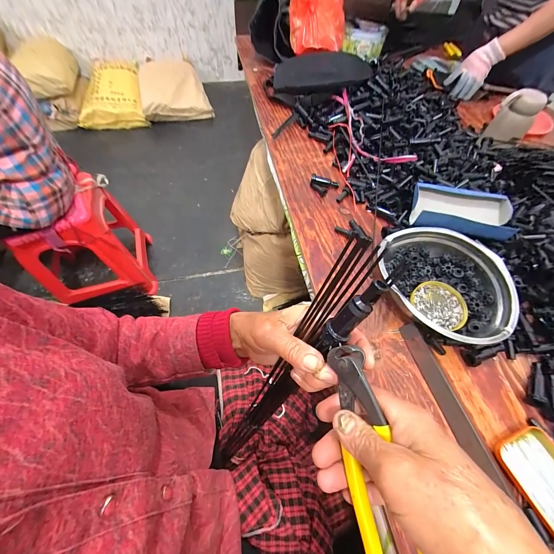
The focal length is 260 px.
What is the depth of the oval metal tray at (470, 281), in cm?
43.9
